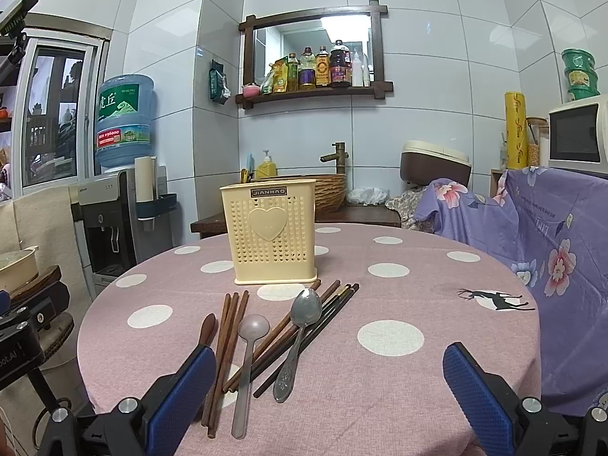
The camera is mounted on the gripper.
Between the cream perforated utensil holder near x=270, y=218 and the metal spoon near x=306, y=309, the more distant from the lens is the cream perforated utensil holder.
